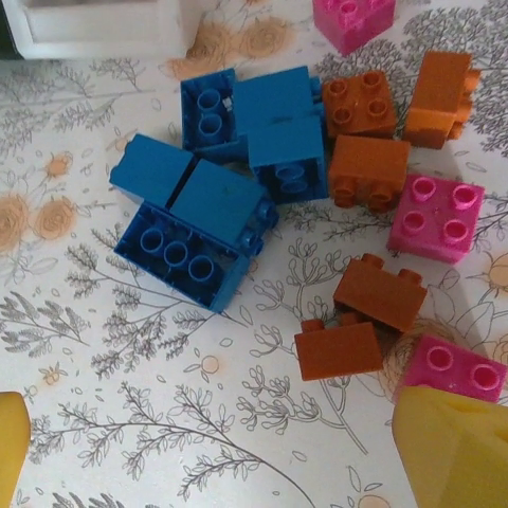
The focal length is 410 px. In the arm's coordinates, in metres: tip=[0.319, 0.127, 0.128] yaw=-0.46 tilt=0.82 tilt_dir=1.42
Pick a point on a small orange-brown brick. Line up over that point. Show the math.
Small orange-brown brick: at (343, 349)
Spot straight below the gripper: (284, 401)
Offset right in the picture ~ 0.030 m
Offset up in the picture ~ 0.019 m
Picture right, in the arm's axes = (cos(yaw), sin(yaw)) = (cos(-0.46), sin(-0.46)) = (0.896, -0.444)
Picture up, in the arm's axes = (-sin(yaw), cos(yaw)) = (0.444, 0.896)
Move = offset right * picture right + offset up * picture up = 0.030 * (0.896, -0.444) + 0.019 * (0.444, 0.896) = (0.035, 0.004) m
Goal = tip + move = (0.319, 0.127) + (0.035, 0.004) = (0.354, 0.131) m
Distance to move = sqrt(0.035**2 + 0.004**2) = 0.035 m
Lined up before the move (within 0.02 m)? 0.035 >= 0.02, so no
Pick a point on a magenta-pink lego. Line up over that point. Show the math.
Magenta-pink lego: at (347, 21)
Spot straight below the gripper: (284, 401)
Offset right in the picture ~ 0.052 m
Offset up in the picture ~ 0.188 m
Picture right, in the arm's axes = (cos(yaw), sin(yaw)) = (cos(-0.46), sin(-0.46)) = (0.896, -0.444)
Picture up, in the arm's axes = (-sin(yaw), cos(yaw)) = (0.444, 0.896)
Move = offset right * picture right + offset up * picture up = 0.052 * (0.896, -0.444) + 0.188 * (0.444, 0.896) = (0.130, 0.145) m
Goal = tip + move = (0.319, 0.127) + (0.130, 0.145) = (0.449, 0.272) m
Distance to move = sqrt(0.130**2 + 0.145**2) = 0.195 m
Lined up before the move (within 0.02 m)? 0.195 >= 0.02, so no
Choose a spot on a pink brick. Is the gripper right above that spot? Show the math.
Pink brick: at (437, 214)
Spot straight below the gripper: (284, 401)
Offset right in the picture ~ 0.075 m
Offset up in the picture ~ 0.075 m
Picture right, in the arm's axes = (cos(yaw), sin(yaw)) = (cos(-0.46), sin(-0.46)) = (0.896, -0.444)
Picture up, in the arm's axes = (-sin(yaw), cos(yaw)) = (0.444, 0.896)
Move = offset right * picture right + offset up * picture up = 0.075 * (0.896, -0.444) + 0.075 * (0.444, 0.896) = (0.100, 0.034) m
Goal = tip + move = (0.319, 0.127) + (0.100, 0.034) = (0.419, 0.161) m
Distance to move = sqrt(0.100**2 + 0.034**2) = 0.106 m
Lined up (within 0.02 m)? 0.106 >= 0.02, so no
